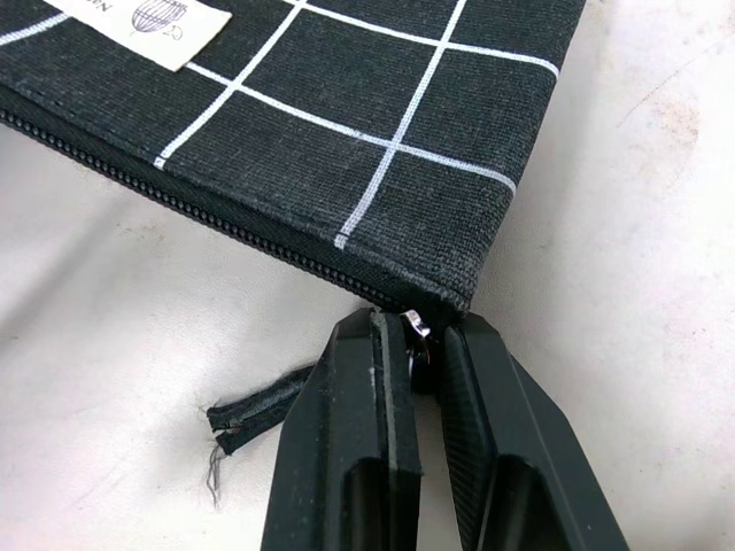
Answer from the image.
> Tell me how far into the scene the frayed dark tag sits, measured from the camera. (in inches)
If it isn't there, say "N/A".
4 inches.
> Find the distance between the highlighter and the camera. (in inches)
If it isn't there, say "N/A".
N/A
